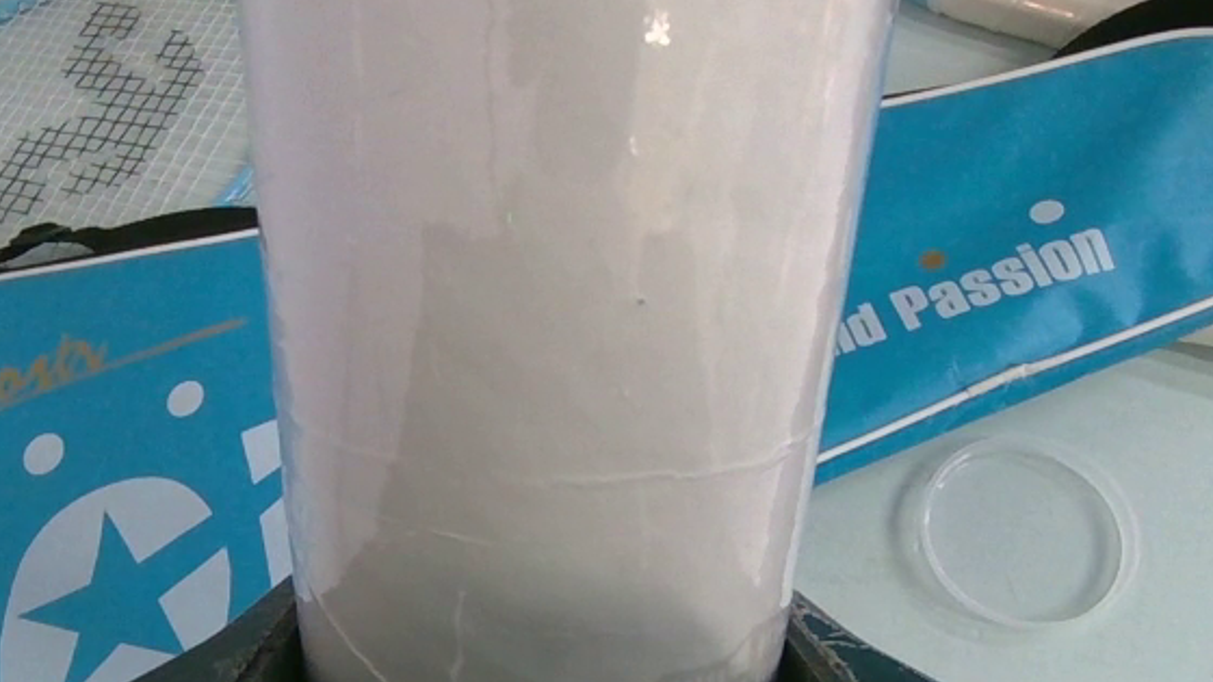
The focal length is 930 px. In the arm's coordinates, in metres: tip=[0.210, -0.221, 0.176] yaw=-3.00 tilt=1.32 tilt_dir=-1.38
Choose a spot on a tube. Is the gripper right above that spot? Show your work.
Tube: pixel (564, 126)
Going straight down, the gripper lands at: (545, 580)
Gap right in the image ≈ 0.020 m
Gap up in the image ≈ 0.005 m
Image right, in the arm's axes = (cos(yaw), sin(yaw)) = (cos(-3.00), sin(-3.00)) = (-0.990, -0.141)
Image up, in the arm's axes = (-sin(yaw), cos(yaw)) = (0.141, -0.990)
Move = gap right · image right + gap up · image up = 0.020 · (-0.990, -0.141) + 0.005 · (0.141, -0.990) = (-0.019, -0.008) m
Goal = tip + move = (0.210, -0.221) + (-0.019, -0.008) = (0.191, -0.229) m
Length of the move = √((-0.019)² + (-0.008)²) = 0.021 m
Lined up (within 0.02 m)? 0.021 ≥ 0.02, so no
